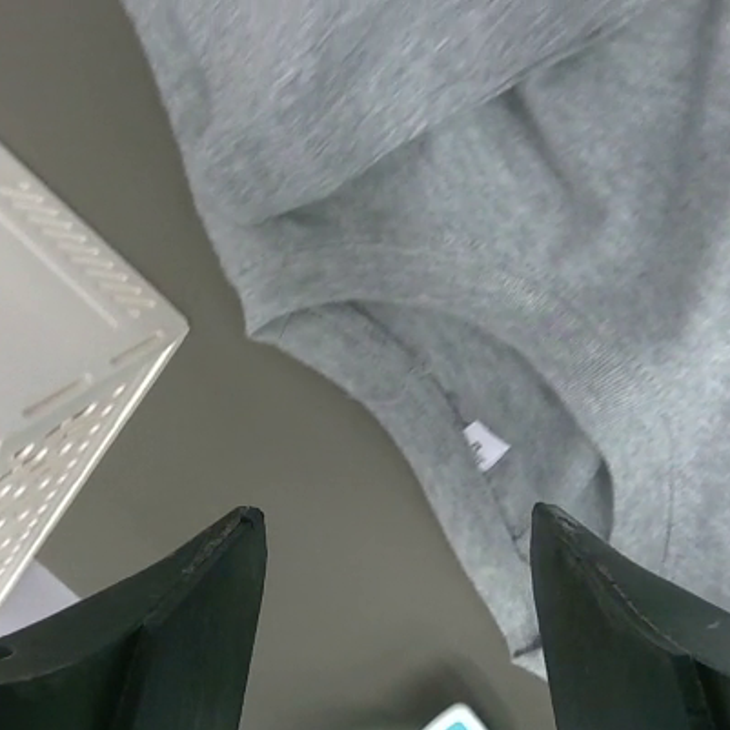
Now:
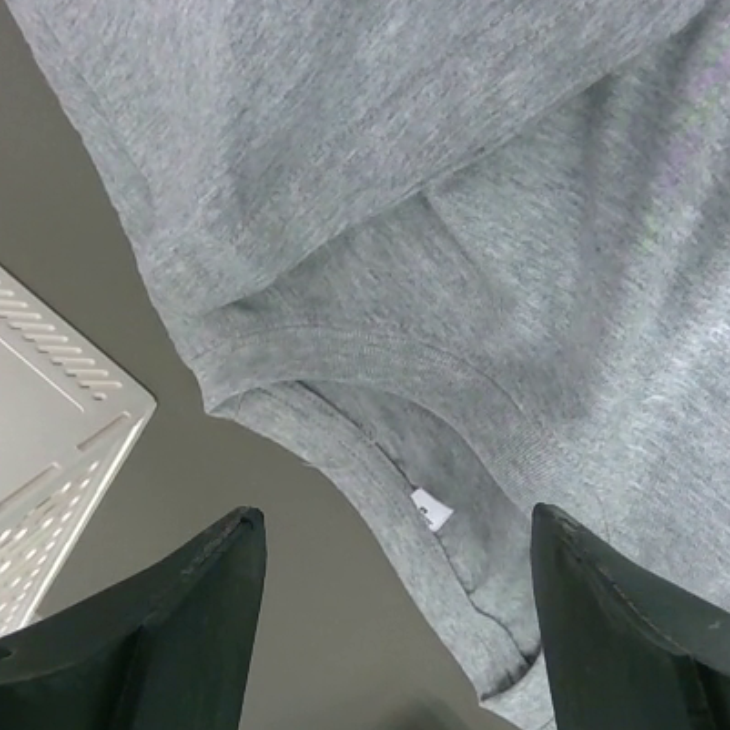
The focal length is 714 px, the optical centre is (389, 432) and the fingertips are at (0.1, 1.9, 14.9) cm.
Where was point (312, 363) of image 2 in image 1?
[370, 281]
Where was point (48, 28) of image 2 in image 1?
out of view
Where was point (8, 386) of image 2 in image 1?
[37, 292]
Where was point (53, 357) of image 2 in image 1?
[85, 269]
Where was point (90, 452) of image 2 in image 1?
[122, 367]
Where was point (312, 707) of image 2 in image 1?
[327, 663]
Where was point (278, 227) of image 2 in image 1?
[352, 124]
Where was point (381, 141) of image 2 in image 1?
[478, 27]
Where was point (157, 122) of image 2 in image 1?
[227, 3]
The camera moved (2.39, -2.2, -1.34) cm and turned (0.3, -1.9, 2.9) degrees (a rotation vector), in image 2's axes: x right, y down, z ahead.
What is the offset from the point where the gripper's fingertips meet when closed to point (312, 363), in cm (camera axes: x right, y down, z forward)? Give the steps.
Match in image 1: (370, 281)
Lens distortion: small
Corrected for the turn = (370, 281) rotated by (-0.3, 1.9, -2.9) degrees = (386, 286)
Parallax in y = 286 - 363 = -77 px
Pixels from centre = 286 - 432 = -146 px
Depth = (focal length × move down - pixels from centre × move ahead) / parallax = (714 × (-2.2) - (-146) × (-1.34)) / (-77) = (-1570.8 - 195.64) / (-77) = -1766.44 / (-77) = 22.9 cm
Right of the camera = (x - centre x) × depth / focal length = (312 - 389) × 22.9 / 714 = -2.5 cm
Down from the camera = (y - centre y) × depth / focal length = (363 - 432) × 22.9 / 714 = -2.2 cm
From the fingertips = (right, down, depth) - fingertips = (-2.5, -2.2, 22.9) - (0.1, 1.9, 14.9) = (-2.6, -4.1, 8.0) cm
Would closing now pinch that exact spot? no
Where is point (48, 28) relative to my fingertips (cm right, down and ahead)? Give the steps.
Match in image 1: out of view, so can't triangulate
Depth by eye ≈ 20.3 cm
Right of the camera ≈ -9.9 cm
Down from the camera ≈ -11.7 cm
From the fingertips = (right, down, depth) - fingertips = (-9.9, -11.7, 20.3) - (0.1, 1.9, 14.9) = (-10.0, -13.6, 5.4) cm
Would closing now pinch that exact spot? no
